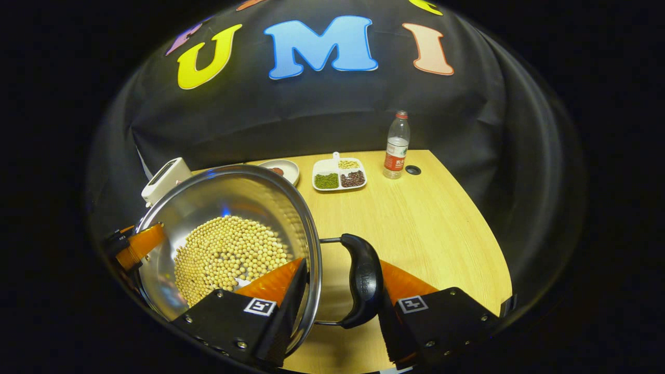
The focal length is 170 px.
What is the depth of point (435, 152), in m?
0.605
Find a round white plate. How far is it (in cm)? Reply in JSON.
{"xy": [287, 165], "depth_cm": 55.6}
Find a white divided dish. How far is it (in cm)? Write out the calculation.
Position in the image: (326, 167)
Edges: (312, 172), (364, 169)
Span in the image = sqrt((364 - 312)^2 + (172 - 169)^2) = 52 px
Physical span ≈ 16.2 cm
Depth = focal length * physical span / span in the image = 170 * 16.2 / 52 = 53.0 cm
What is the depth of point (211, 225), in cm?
19.2
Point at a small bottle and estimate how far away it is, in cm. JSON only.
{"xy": [398, 133], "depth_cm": 39.4}
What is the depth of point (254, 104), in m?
0.449
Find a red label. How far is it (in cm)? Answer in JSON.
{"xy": [393, 164], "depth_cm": 45.2}
